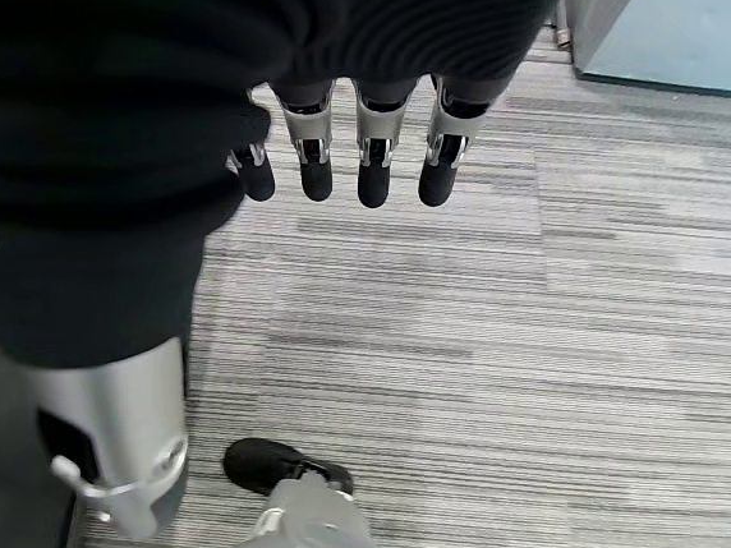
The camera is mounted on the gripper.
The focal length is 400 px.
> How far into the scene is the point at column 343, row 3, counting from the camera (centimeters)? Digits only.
6.7
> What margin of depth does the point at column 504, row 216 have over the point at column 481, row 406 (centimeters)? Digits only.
12.8
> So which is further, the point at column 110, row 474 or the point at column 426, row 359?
point at column 426, row 359
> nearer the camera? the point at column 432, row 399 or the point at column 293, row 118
point at column 293, row 118
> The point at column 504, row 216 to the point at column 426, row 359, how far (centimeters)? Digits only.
29.3
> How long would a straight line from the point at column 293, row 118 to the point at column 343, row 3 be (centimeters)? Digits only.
7.8
